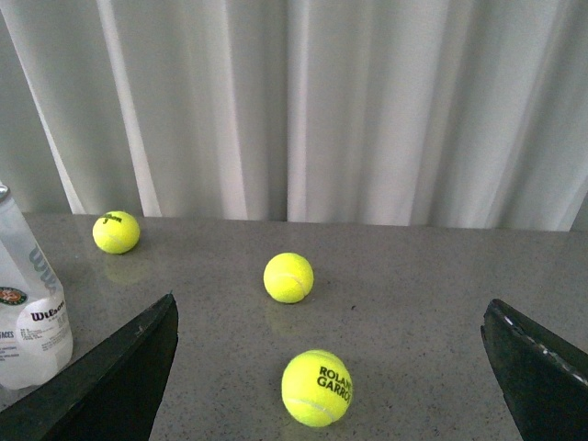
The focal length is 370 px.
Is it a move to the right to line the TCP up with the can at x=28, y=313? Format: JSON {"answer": false}
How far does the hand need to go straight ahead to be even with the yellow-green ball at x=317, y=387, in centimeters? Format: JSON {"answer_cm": 13.0}
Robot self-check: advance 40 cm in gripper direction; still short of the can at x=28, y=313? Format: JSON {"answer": false}
